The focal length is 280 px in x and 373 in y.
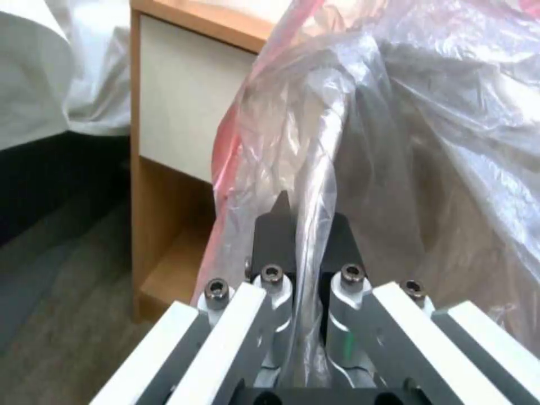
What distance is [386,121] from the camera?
0.139 m

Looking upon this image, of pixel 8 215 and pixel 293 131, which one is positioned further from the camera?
pixel 8 215

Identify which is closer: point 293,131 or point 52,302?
point 293,131

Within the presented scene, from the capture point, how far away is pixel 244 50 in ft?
1.063

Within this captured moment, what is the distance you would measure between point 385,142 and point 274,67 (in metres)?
0.065

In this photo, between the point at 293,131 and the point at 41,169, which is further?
the point at 41,169

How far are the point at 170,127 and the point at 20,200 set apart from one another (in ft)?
0.677

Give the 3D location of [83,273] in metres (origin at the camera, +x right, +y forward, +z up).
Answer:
(-0.398, 0.577, -0.113)

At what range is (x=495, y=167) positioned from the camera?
0.134 metres

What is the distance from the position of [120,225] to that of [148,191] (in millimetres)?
296

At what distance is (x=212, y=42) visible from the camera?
0.329 meters

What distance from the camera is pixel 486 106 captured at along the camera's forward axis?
0.129m

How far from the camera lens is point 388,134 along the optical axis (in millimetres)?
143

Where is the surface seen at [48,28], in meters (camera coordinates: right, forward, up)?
(-0.145, 0.177, 0.085)

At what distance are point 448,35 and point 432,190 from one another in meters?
0.061

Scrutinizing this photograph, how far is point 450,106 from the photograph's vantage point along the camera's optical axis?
132mm

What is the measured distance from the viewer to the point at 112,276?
0.593 meters

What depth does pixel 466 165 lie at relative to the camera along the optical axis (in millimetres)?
138

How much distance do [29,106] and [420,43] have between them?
0.322m

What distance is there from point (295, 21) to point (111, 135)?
0.394 m

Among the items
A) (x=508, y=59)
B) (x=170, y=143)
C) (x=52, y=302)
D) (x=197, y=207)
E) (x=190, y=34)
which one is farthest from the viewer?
(x=197, y=207)

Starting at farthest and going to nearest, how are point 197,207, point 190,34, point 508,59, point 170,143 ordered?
point 197,207 > point 170,143 > point 190,34 > point 508,59

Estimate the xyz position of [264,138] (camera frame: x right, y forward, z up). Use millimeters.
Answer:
(-3, 144, 25)
